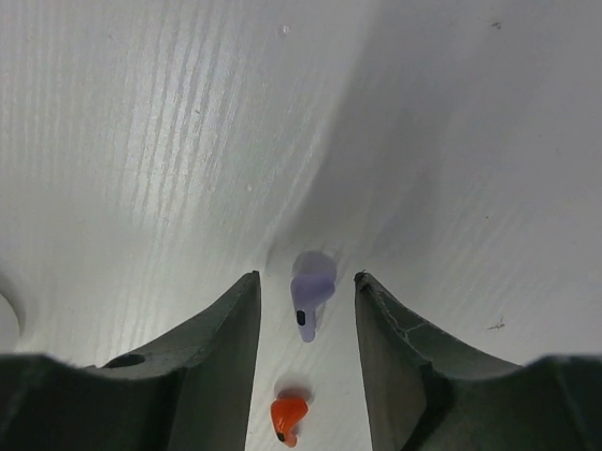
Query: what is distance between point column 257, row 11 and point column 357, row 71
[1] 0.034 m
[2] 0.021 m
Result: [1] 0.034 m
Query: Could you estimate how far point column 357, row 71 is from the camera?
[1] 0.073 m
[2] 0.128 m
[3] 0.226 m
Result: [2] 0.128 m
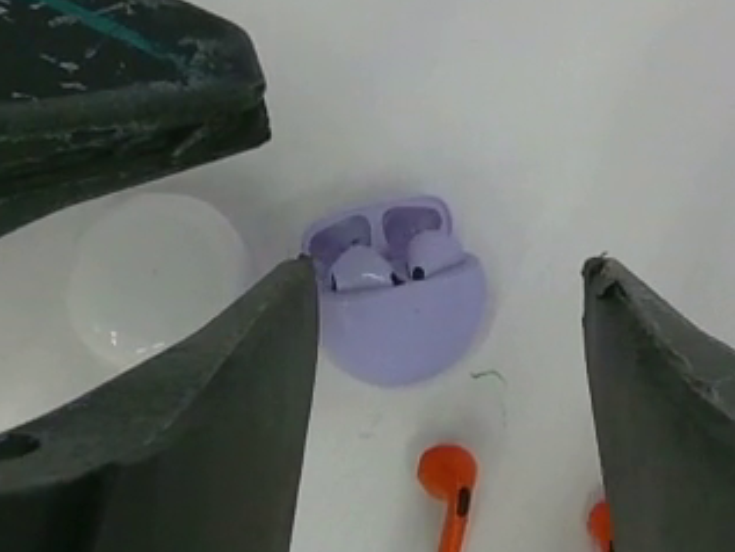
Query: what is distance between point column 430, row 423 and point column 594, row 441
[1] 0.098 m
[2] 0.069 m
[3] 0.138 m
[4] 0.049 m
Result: [4] 0.049 m
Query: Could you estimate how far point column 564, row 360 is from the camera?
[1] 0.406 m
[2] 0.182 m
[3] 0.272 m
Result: [3] 0.272 m
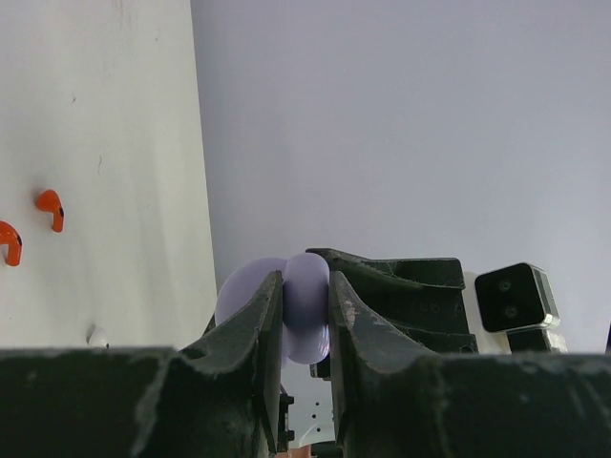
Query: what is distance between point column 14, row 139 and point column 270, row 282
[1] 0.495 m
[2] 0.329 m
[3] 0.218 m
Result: [3] 0.218 m
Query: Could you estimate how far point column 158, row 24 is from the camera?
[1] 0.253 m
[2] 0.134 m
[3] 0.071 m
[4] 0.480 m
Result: [4] 0.480 m
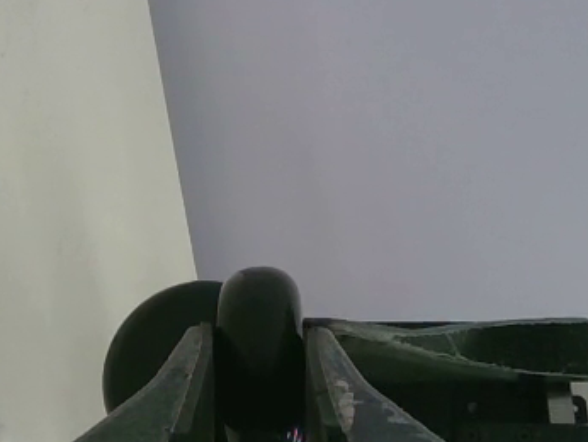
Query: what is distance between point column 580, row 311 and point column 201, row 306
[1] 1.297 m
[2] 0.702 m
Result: [2] 0.702 m
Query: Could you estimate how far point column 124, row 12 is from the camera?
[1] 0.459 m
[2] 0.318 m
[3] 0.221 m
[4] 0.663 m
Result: [4] 0.663 m
